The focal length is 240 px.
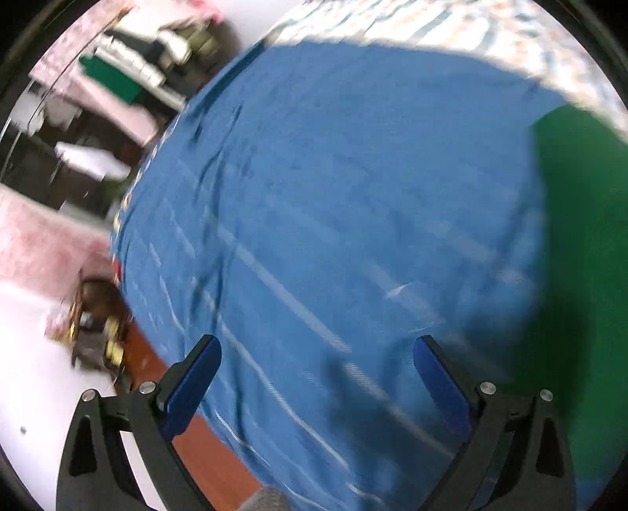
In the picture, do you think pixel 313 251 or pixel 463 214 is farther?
pixel 313 251

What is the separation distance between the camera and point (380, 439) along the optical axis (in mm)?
135

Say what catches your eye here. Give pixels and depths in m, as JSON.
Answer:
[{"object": "blue striped sheet", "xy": [334, 195], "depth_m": 0.224}]

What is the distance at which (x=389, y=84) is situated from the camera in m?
0.249

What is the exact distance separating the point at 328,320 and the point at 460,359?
0.350ft

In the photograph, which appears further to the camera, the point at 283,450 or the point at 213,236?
the point at 213,236

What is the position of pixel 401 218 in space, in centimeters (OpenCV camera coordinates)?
(7.2, -4.0, 19.0)

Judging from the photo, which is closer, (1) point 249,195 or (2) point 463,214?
(2) point 463,214

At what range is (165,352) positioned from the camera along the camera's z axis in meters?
0.246

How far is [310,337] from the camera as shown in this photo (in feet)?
0.600

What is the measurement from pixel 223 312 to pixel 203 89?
708 mm

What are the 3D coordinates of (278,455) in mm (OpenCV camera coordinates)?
(-29, 150, 146)

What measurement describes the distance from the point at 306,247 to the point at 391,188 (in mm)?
95

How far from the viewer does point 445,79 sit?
215 mm

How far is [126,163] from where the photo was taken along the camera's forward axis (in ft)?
3.685

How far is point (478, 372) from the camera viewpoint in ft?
0.426

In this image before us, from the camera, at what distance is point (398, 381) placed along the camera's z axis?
15.0 cm

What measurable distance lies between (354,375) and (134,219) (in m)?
0.547
